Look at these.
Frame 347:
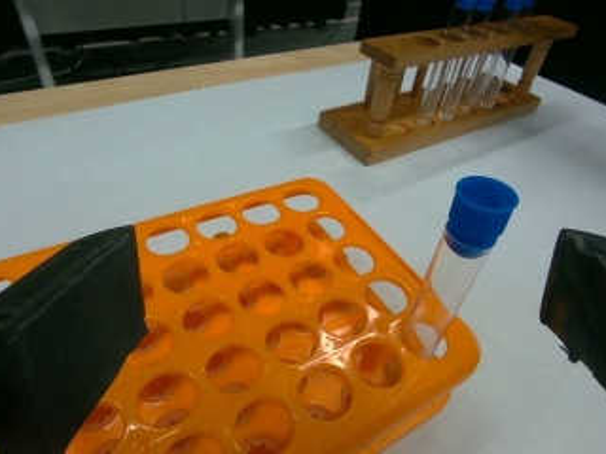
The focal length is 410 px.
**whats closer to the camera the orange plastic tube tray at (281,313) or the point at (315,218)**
orange plastic tube tray at (281,313)

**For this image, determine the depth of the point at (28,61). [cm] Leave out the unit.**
175.4

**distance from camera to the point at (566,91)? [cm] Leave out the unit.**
48.3

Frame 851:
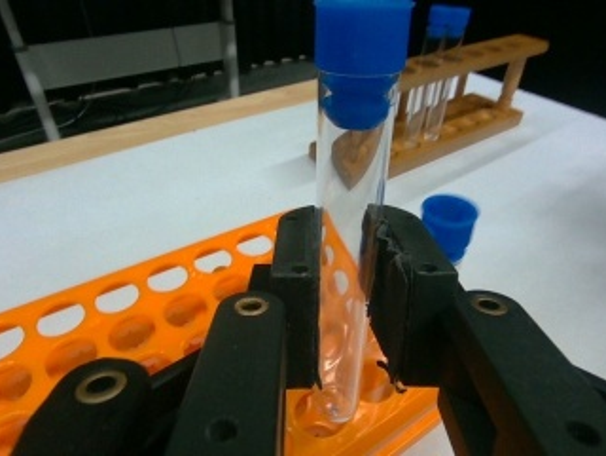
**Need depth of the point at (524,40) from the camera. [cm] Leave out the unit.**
40.3

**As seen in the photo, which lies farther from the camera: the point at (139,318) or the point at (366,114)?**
point at (139,318)

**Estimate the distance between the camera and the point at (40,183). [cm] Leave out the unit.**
33.1

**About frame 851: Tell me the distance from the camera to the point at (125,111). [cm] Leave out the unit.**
189.0

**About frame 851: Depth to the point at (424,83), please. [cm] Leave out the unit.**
31.4

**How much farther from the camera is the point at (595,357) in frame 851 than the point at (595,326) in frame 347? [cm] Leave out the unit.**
14.6

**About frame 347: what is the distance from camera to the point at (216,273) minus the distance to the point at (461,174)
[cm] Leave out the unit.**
-16.1

